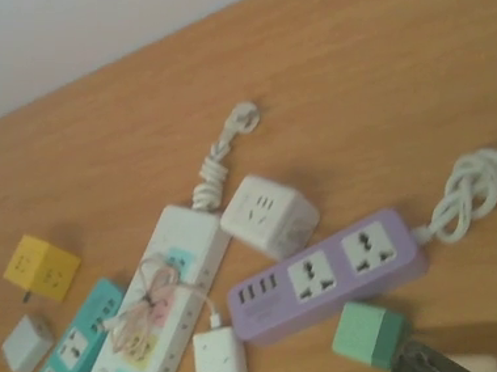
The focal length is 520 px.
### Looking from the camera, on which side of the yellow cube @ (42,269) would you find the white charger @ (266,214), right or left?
right

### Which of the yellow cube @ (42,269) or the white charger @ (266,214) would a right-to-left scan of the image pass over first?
the white charger

